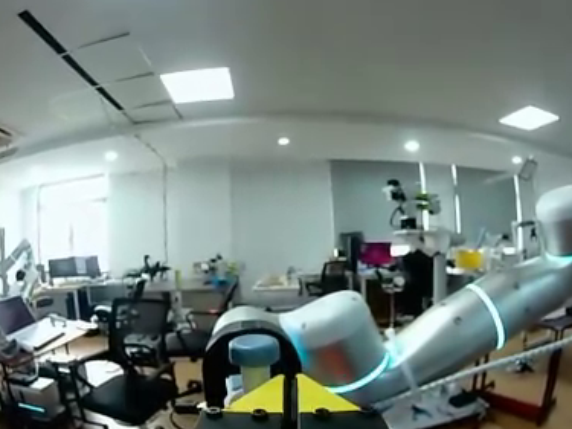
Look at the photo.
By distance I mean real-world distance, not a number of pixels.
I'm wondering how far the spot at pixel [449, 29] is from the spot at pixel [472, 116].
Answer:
191.5 cm.
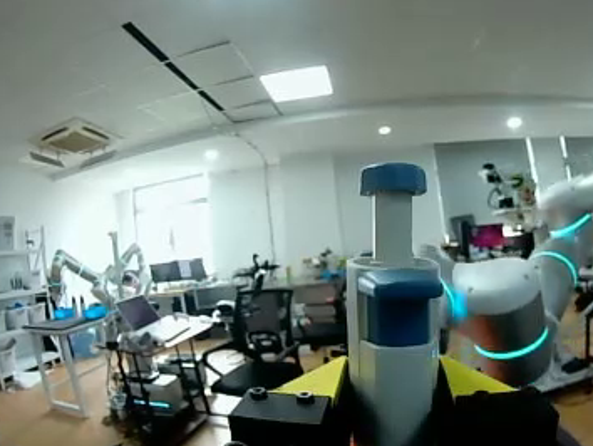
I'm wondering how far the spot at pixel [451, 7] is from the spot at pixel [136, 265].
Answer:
354.6 cm.
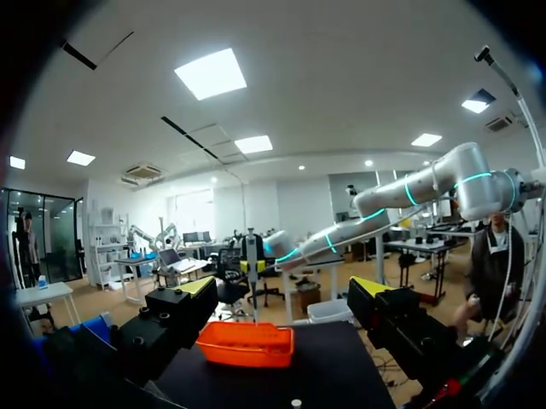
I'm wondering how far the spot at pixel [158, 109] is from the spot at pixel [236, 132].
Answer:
131.8 cm.
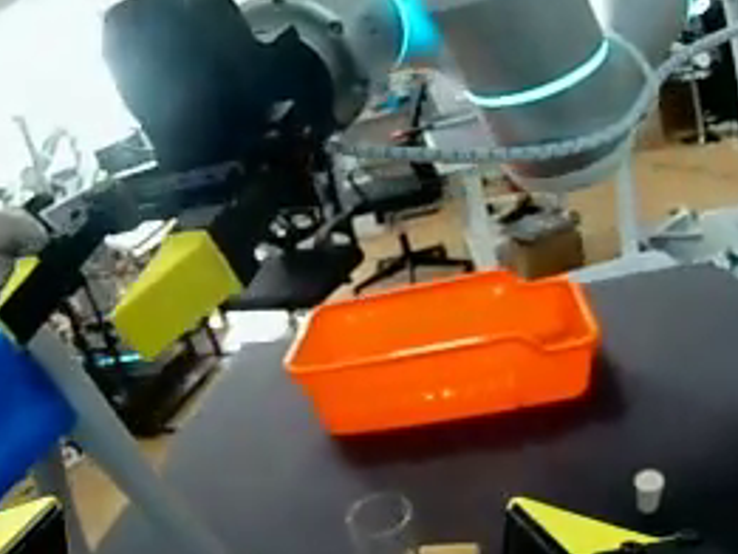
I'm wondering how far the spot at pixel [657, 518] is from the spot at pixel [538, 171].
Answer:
26.0 cm.
